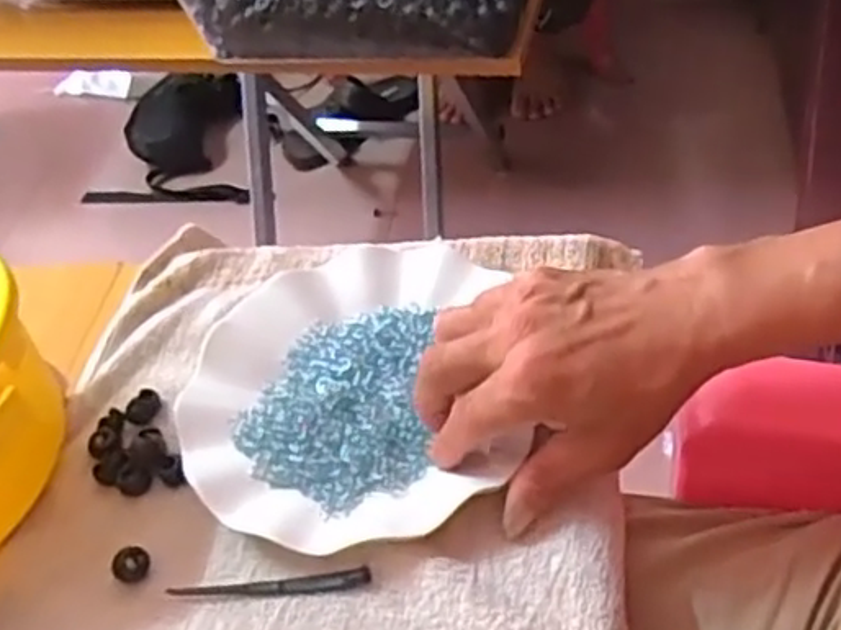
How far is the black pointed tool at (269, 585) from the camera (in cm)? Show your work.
Opposite edges: (171, 597), (372, 573)
Physical size across the line of sight: about 9.1 cm
Apparent size = sqrt((372 - 171)^2 + (597 - 573)^2) = 202 px
Focal length: about 940 px
Depth = focal length * physical size / apparent size = 940 * 9.1 / 202 = 42.3 cm
